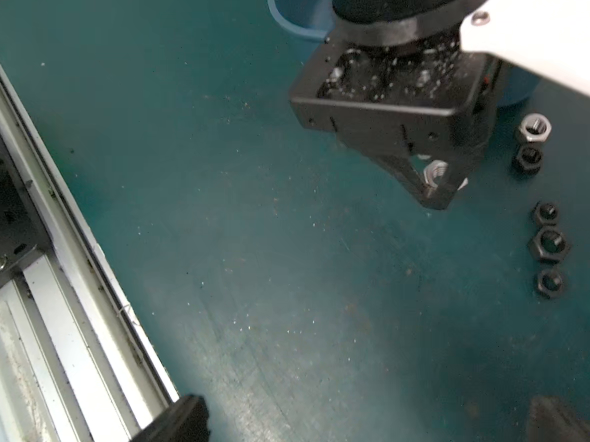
am i right that point (169,278) is further from camera than point (240,101)
True or false?
=> False
How much distance separates the camera from point (487,298), in mm?
=> 221
Depth of point (517,353) from the viewer, in mm?
=> 203
Range to point (57,338), in mm?
=> 304
What's the depth to point (240,312), in mm?
=> 270
What is the distance between the camera and point (231,403), in mm?
=> 247
